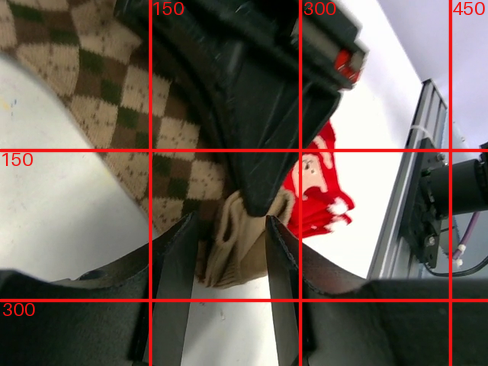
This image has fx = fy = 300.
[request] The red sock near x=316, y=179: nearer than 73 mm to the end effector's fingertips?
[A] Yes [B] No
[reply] [B] No
